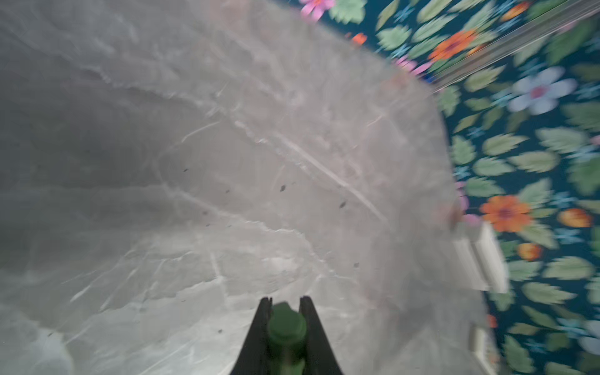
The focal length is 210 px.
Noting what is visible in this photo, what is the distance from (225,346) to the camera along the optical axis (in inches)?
6.92

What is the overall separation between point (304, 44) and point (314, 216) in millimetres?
228

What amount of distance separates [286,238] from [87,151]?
0.176 meters

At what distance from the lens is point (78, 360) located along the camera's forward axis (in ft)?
0.421

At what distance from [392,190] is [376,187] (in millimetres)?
44

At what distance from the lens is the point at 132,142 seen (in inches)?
6.43

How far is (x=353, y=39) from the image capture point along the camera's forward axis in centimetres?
41.4

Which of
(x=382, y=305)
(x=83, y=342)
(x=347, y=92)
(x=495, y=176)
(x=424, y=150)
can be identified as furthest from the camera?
(x=495, y=176)

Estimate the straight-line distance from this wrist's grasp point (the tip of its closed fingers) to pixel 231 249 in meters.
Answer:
0.111

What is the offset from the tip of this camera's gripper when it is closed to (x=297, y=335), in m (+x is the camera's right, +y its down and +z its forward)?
(0.004, -0.007, -0.026)

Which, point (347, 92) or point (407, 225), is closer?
point (347, 92)

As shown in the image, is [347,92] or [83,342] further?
[347,92]

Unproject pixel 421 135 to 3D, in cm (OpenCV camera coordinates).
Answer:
(30.4, -11.5, 47.4)

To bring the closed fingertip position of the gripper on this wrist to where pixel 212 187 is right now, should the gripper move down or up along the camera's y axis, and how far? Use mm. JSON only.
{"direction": "up", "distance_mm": 53}

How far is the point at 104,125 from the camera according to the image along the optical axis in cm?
15.5

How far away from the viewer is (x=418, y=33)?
43.5 centimetres

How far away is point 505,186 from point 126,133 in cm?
75.8

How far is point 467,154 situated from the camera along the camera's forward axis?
57.4cm

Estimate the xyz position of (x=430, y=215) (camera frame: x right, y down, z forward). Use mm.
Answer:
(293, 49, 431)

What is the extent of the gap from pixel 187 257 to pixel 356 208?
224mm

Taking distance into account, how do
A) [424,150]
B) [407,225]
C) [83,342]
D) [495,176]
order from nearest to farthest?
[83,342]
[407,225]
[424,150]
[495,176]

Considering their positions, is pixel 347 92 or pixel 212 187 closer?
pixel 212 187

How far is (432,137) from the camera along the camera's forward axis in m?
0.508

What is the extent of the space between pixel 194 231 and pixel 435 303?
436 millimetres

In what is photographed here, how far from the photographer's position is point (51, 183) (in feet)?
0.443

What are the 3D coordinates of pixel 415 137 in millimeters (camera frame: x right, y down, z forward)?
(277, -106, 453)

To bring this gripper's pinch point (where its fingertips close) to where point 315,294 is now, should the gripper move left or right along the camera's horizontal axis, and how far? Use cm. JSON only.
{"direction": "right", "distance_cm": 3.2}
